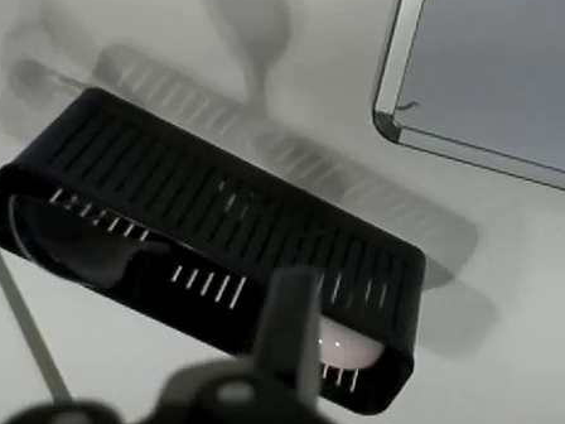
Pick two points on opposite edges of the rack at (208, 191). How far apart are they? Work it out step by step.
Physical size: about 25.0 cm
Edges: (20, 152), (414, 349)
Apparent size = sqrt((414 - 20)^2 + (349 - 152)^2) = 441 px
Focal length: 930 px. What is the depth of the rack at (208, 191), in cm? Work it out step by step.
Distance from the camera = focal length * physical size / apparent size = 930 * 25.0 / 441 = 52.7 cm
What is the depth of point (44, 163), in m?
0.52
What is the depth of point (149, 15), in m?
0.57
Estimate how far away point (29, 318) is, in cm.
73.0
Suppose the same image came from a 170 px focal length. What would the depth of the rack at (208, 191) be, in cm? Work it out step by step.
Distance from the camera = focal length * physical size / apparent size = 170 * 25.0 / 441 = 9.6 cm
